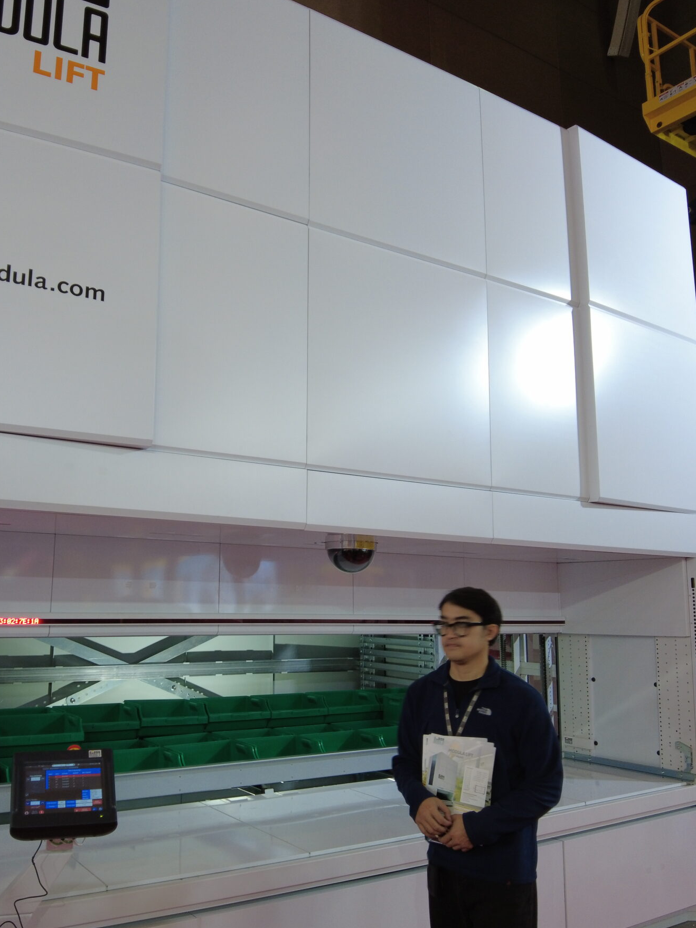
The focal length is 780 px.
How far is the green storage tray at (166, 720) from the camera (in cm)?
435.5
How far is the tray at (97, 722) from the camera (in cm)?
415.6
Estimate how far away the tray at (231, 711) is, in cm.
455.4
